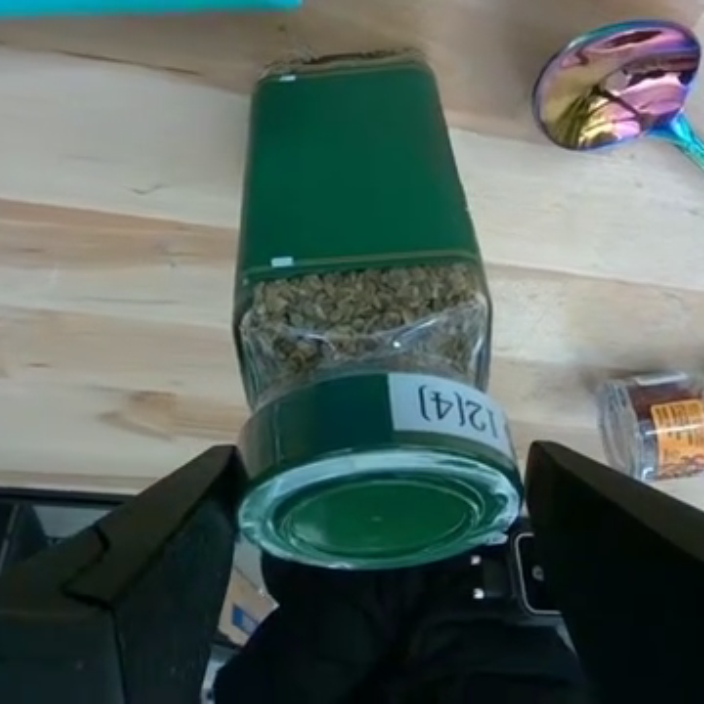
Measured only along the gripper's pointing direction, how far away from the fingertips is the iridescent spoon? No need to be exact.
Answer:
~53 mm
Measured only along the gripper's pointing direction, how far away from the fingertips is the spice jar located at (687, 423)? No need to be exact.
Answer:
~111 mm
Need the left-right offset of the spice jar located at (687, 423) wrt the fingertips. No need to be exact.
Answer:
right 121 mm
to point at the iridescent spoon how must the gripper move in left right and up down
No need to be exact.
Answer:
right 53 mm / up 65 mm
